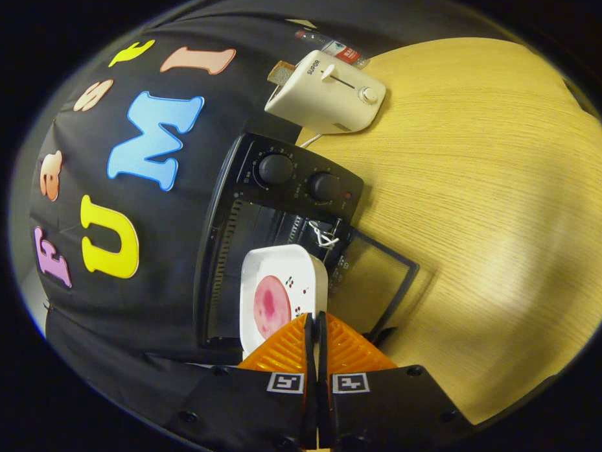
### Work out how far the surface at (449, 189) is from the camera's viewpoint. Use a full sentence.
The distance between the lens and the surface at (449, 189) is 177 mm.

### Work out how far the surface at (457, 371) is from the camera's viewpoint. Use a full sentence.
The distance between the lens and the surface at (457, 371) is 104 mm.

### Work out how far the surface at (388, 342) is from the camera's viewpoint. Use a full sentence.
The distance between the lens and the surface at (388, 342) is 186 mm.

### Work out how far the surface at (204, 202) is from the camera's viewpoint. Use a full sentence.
The distance between the lens and the surface at (204, 202) is 626 mm.

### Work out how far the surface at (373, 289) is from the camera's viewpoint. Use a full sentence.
The distance between the lens and the surface at (373, 289) is 229 mm.

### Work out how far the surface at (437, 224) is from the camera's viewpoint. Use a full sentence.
The distance between the lens and the surface at (437, 224) is 182 mm.

